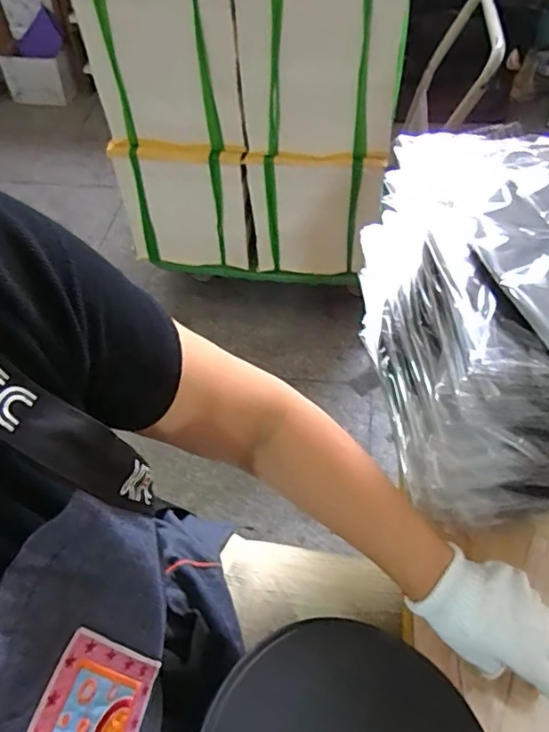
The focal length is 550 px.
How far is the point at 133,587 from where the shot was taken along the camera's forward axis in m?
0.290

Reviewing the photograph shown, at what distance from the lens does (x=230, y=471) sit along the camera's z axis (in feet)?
4.920

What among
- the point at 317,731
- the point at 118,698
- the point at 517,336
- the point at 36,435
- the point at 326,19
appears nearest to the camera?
the point at 36,435

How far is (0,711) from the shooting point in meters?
0.233

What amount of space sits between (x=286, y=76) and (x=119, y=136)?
45.4 centimetres

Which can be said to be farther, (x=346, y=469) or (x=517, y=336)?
(x=346, y=469)

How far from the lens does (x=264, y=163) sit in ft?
4.831

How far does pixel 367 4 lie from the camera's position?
3.847 feet

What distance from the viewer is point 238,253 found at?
1.732 m

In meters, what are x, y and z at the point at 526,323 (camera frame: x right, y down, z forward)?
(0.179, -0.030, 0.390)

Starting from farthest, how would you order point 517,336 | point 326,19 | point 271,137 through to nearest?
point 271,137 → point 326,19 → point 517,336

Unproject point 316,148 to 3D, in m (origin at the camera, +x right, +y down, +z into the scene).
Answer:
(0.106, -0.548, 1.412)

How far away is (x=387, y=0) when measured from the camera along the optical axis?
3.830ft

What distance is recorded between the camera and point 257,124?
1.410 m

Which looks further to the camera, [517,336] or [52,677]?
[517,336]

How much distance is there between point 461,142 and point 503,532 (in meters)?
0.384

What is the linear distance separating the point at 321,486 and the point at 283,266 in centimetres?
135.6

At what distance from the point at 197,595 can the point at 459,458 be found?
25.6cm

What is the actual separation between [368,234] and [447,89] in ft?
4.740

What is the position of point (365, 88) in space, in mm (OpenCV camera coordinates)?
(211, -643, 1299)

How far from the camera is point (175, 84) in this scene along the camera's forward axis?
4.371 feet

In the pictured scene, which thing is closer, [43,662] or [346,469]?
[43,662]

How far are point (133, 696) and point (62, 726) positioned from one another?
49mm
